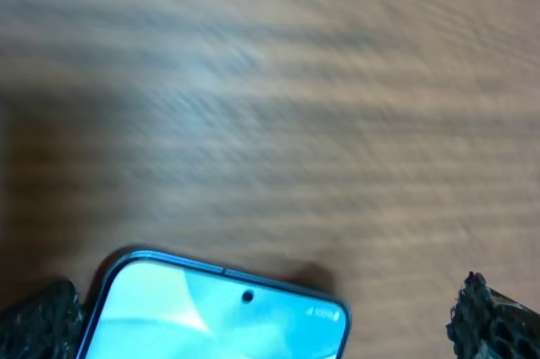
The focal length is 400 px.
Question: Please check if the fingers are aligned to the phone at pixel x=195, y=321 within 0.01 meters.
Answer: no

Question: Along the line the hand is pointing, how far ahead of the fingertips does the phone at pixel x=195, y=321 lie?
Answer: 0.3 inches

